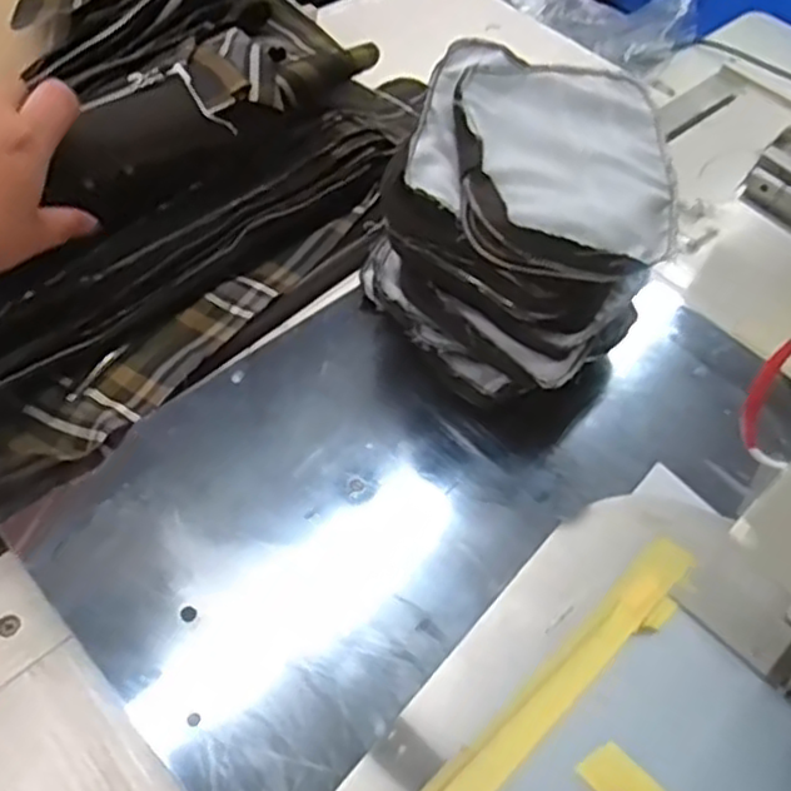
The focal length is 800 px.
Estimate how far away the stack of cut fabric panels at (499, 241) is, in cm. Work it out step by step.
Endpoints: (490, 41), (490, 402)
Actual size ≈ 22.1 cm
Size in the image = 402 - 41 = 361 px
Depth = focal length × actual size / size in the image = 800 × 22.1 / 361 = 49.0 cm
